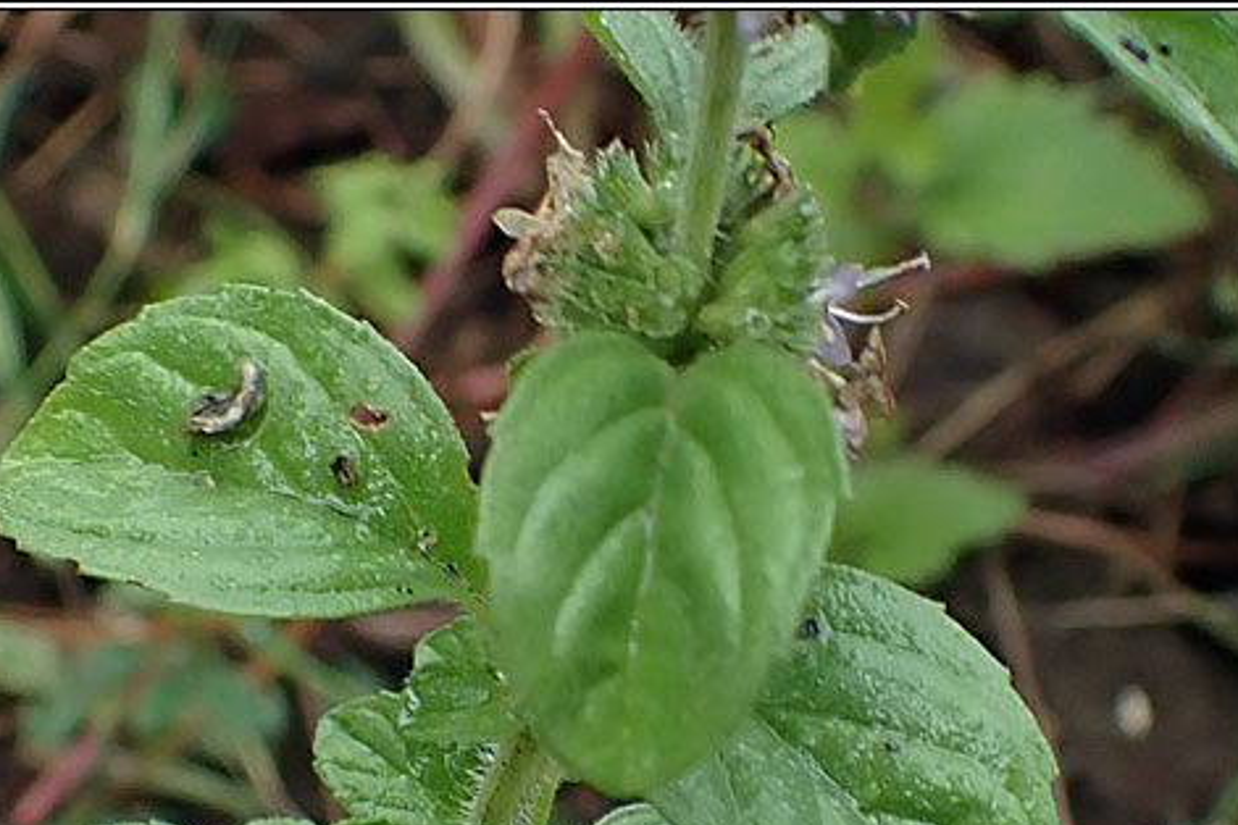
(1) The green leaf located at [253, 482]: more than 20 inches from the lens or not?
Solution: no
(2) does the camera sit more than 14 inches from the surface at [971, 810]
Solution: no
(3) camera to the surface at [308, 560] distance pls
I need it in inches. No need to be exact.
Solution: approx. 7 inches
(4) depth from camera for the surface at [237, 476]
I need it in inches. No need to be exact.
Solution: approx. 7 inches
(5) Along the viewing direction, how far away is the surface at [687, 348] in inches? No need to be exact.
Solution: approx. 7 inches
